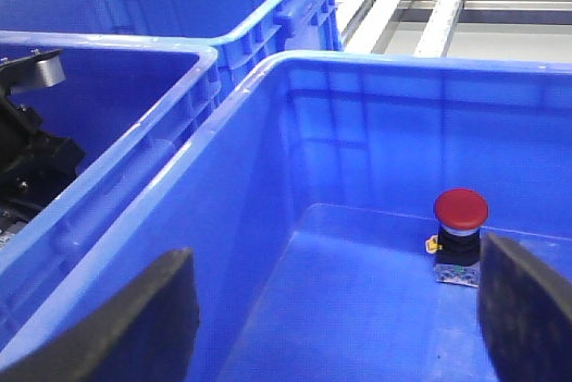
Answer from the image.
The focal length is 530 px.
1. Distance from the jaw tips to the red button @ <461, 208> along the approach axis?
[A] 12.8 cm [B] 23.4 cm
[B] 23.4 cm
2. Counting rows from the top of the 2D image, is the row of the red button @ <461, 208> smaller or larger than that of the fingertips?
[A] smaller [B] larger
[A] smaller
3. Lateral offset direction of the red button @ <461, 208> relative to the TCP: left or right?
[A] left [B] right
[B] right
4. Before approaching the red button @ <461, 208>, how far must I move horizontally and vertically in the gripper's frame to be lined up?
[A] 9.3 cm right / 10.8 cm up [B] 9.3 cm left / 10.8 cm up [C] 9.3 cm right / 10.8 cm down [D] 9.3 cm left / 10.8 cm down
[C] 9.3 cm right / 10.8 cm down
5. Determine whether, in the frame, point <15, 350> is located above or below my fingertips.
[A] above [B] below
[B] below
